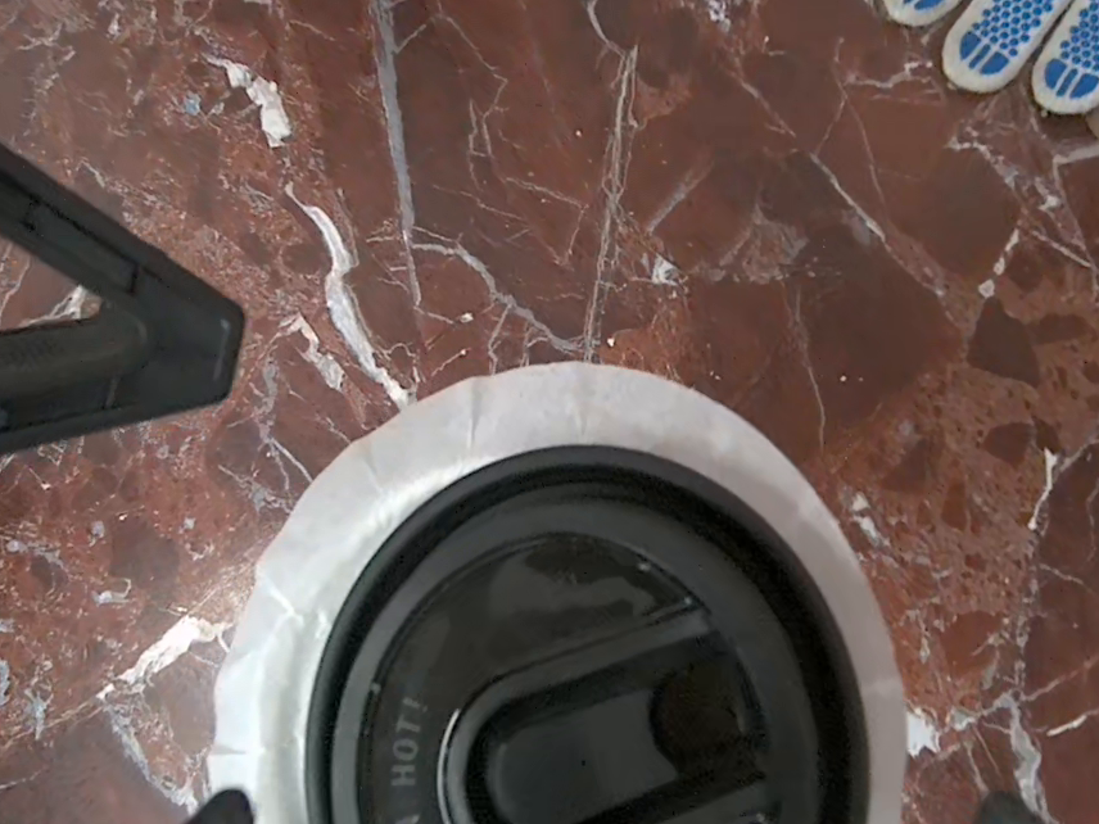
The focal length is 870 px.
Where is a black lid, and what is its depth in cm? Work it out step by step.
Position in the image: (586, 737)
Edges: (310, 767), (863, 767)
Apparent size = 863 - 310 = 553 px
Real size ≈ 8.4 cm
Depth = focal length × real size / apparent size = 870 × 8.4 / 553 = 13.2 cm
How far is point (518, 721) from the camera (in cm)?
12.8
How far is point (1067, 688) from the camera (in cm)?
29.1
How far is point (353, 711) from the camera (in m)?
0.131
